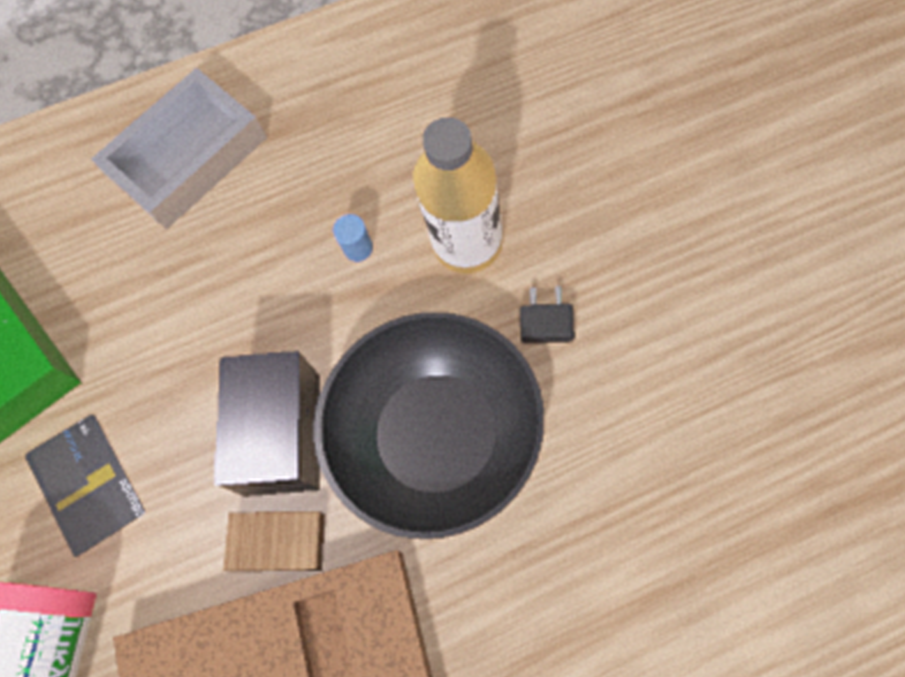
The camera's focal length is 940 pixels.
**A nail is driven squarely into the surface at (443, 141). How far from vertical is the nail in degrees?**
roughly 0 deg

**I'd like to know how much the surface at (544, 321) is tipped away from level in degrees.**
roughly 0 deg

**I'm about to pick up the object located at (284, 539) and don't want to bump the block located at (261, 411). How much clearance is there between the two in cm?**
roughly 1.2 cm

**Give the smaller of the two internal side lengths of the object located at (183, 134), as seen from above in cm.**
roughly 5.1 cm

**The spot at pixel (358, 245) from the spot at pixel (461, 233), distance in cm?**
roughly 9.3 cm

